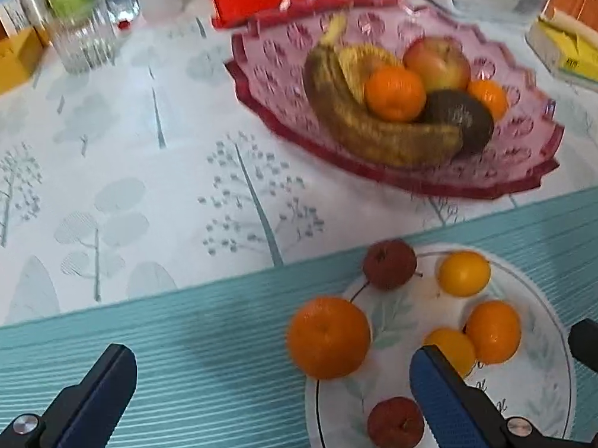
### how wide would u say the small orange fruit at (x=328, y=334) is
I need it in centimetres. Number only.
4.5

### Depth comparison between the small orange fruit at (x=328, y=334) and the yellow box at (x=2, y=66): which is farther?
yellow box

